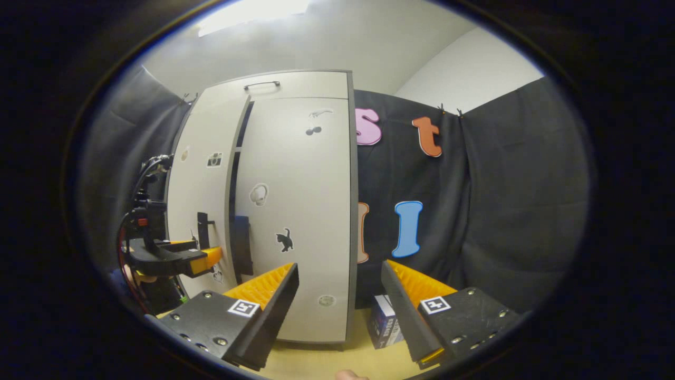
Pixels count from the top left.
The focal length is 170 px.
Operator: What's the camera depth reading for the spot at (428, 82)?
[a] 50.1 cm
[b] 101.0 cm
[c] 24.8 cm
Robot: [b] 101.0 cm
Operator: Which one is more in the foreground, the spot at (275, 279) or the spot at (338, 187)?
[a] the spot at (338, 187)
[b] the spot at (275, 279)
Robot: [b] the spot at (275, 279)
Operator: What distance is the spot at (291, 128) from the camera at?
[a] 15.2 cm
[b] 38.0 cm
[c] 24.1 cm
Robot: [b] 38.0 cm
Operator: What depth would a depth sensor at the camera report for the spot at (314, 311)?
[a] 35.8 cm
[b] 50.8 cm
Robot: [a] 35.8 cm
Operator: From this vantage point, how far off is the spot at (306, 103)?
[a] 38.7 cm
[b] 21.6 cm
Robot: [a] 38.7 cm
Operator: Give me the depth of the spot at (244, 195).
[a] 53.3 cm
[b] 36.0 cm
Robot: [b] 36.0 cm
